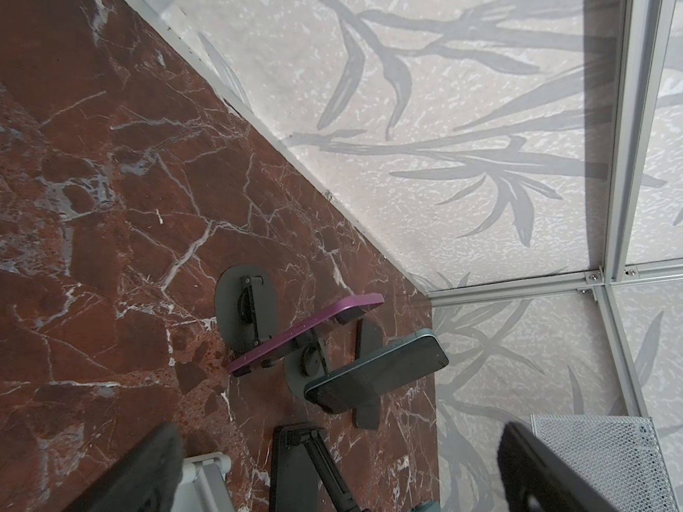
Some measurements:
Question: i need the depth for pixel (515,63)
A rough figure will do.
Answer: The camera's distance to pixel (515,63) comes out to 374 mm.

Question: For the log: distance between pixel (515,63) and pixel (313,441)? A rough figure will do.
Answer: The estimated distance from pixel (313,441) to pixel (515,63) is 436 mm.

Question: Which object lies further away from the lens, pixel (465,419) or pixel (318,230)?
Answer: From the camera's viewpoint, the farther of pixel (465,419) and pixel (318,230) is pixel (465,419).

Question: Tell me how far into the scene pixel (313,441) sits, measured from the camera. A rough figure will do.
Answer: Along the camera's viewing axis, pixel (313,441) is 376 mm out.

Question: how far away is pixel (445,428) from the camera in this shot
A rough figure will do.
Answer: Relative to the camera, pixel (445,428) sits at a depth of 827 mm.

Question: Camera-to-pixel (515,275) range? A rough figure will do.
Answer: The z-distance from the camera to pixel (515,275) is 824 mm.

